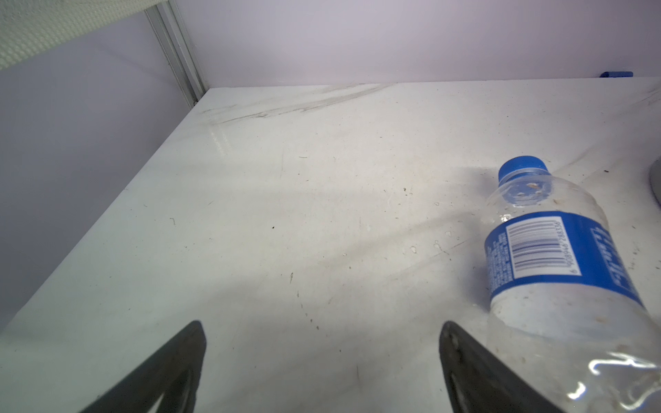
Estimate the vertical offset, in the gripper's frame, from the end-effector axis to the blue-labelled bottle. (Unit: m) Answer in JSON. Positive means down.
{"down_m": -0.001}
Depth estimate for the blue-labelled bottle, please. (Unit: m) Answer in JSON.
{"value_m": 0.095}
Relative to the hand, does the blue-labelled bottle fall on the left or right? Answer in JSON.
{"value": "right"}
